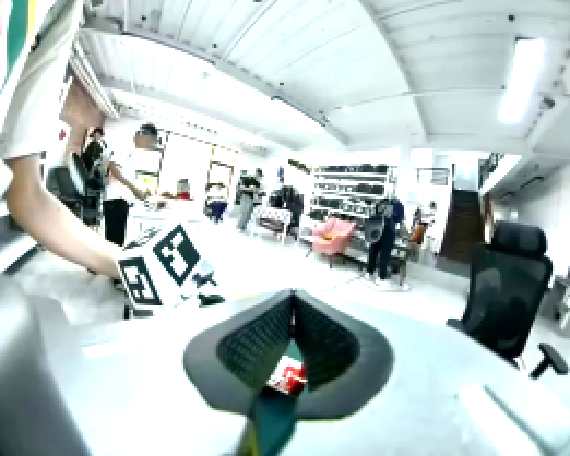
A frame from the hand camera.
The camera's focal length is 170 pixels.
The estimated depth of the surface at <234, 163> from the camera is 16.6 feet.
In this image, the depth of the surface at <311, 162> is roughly 15.8 feet.
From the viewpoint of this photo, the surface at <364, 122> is 8.8 feet away.
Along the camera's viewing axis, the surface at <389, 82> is 5.0 feet out.
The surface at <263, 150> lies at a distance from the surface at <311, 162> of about 4.9 feet.
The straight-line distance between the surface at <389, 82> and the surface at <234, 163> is 15.1 feet.
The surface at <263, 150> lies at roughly 15.9 feet from the camera.
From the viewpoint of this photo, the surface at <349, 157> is 15.3 feet away.
